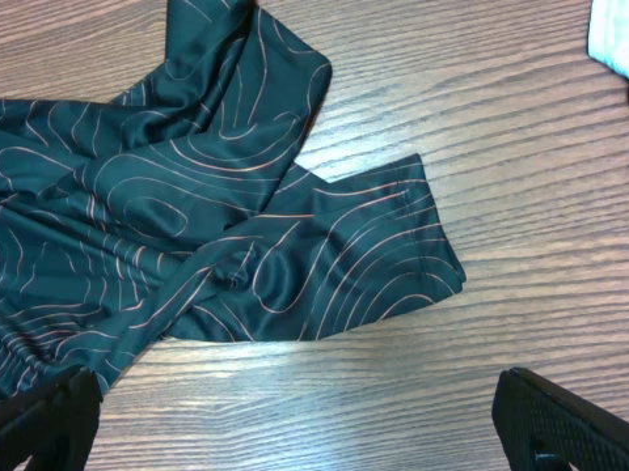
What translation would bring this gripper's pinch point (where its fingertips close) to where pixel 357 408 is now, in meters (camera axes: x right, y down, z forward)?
(0.032, 0.078, 0.181)

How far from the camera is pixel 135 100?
0.296m

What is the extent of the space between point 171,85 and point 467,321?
0.819 feet

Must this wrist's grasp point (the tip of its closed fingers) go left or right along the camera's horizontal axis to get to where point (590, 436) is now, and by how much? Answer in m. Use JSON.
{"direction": "right", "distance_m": 0.047}

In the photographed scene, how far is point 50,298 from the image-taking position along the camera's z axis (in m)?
0.292

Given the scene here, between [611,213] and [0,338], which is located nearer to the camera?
[611,213]

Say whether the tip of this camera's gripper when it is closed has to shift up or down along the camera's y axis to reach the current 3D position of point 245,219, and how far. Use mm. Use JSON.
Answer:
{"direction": "up", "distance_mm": 46}

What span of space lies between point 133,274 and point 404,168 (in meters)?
0.197

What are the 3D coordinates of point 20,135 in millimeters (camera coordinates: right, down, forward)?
(-214, -73, 298)

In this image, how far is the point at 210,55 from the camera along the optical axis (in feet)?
0.941

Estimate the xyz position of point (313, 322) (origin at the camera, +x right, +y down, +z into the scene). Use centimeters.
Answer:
(-0.1, 5.7, 28.0)

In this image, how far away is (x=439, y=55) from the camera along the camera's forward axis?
0.282 metres

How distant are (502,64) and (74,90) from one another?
0.981 feet

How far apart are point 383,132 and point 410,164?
28 mm

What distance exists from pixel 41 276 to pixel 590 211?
36.9 centimetres

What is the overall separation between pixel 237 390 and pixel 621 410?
0.238 meters

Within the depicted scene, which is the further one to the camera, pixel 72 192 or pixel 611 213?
pixel 72 192

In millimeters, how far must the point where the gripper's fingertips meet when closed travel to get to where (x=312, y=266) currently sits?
187

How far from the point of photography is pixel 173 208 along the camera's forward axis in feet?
0.929

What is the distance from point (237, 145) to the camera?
28.7 centimetres

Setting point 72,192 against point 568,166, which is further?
point 72,192

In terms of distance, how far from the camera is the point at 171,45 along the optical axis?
0.976ft

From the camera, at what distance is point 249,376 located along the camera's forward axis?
0.926 feet

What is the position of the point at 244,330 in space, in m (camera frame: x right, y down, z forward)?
(-0.047, 0.063, 0.282)

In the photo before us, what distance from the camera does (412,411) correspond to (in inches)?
10.75
